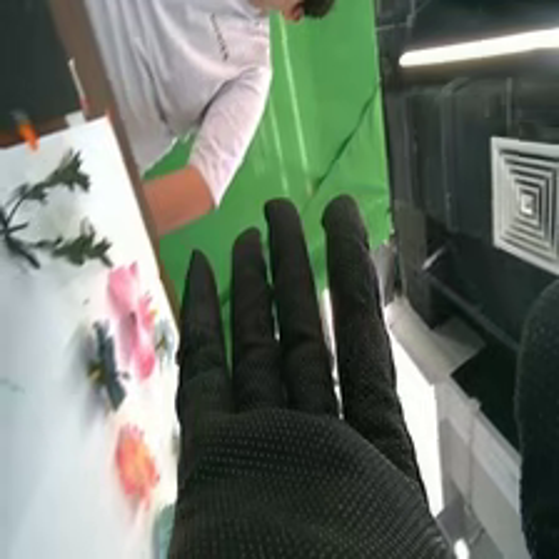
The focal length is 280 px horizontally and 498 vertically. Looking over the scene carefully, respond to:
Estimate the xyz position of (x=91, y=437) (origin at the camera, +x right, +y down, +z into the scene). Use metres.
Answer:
(-0.148, 0.070, 0.216)

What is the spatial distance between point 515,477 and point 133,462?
3.093 metres

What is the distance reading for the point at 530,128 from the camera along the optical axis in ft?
5.698

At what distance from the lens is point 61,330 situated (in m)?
0.212

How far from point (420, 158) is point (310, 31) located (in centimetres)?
165.2

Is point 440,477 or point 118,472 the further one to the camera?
point 440,477

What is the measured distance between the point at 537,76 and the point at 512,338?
123.7 cm

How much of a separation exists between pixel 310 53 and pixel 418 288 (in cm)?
279.9

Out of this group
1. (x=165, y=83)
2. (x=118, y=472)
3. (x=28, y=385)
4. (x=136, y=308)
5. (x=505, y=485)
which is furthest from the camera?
(x=505, y=485)

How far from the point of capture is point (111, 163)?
37.5 centimetres

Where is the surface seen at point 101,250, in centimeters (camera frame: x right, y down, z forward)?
(-18.9, -1.6, 29.2)

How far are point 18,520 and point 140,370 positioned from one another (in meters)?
0.169

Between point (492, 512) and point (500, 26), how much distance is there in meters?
2.389

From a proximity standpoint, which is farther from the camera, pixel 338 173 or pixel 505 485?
pixel 505 485

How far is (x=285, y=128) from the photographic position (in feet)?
5.075

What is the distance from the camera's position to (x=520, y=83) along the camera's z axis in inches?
68.87

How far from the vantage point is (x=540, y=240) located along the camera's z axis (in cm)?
176.8

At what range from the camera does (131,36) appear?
665 mm

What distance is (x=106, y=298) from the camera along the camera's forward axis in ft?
0.938

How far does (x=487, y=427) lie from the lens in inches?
102.00

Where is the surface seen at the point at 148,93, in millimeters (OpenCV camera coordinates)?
(-344, -266, 719)

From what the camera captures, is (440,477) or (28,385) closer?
(28,385)

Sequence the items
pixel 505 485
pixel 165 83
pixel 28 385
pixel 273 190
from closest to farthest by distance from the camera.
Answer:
pixel 28 385, pixel 165 83, pixel 273 190, pixel 505 485
